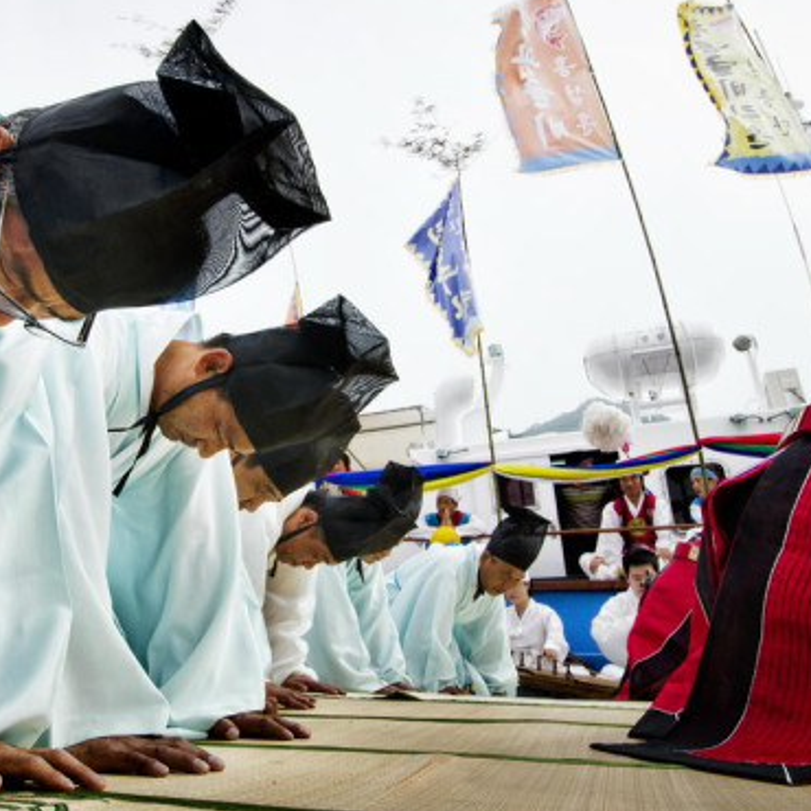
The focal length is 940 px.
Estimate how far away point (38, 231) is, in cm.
80.9
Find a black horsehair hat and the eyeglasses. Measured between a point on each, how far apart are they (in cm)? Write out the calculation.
Black horsehair hat: at (165, 183), depth ≈ 83.7 cm
Eyeglasses: at (7, 299), depth ≈ 84.5 cm
Gap across the image ≈ 17.6 cm
Depth gap = 84.5 - 83.7 = 0.8 cm
Distance = √(gap across the image² + depth gap²) = √(17.6² + 0.8²) = 17.6 cm
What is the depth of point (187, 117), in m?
0.862
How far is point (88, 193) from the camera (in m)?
0.814
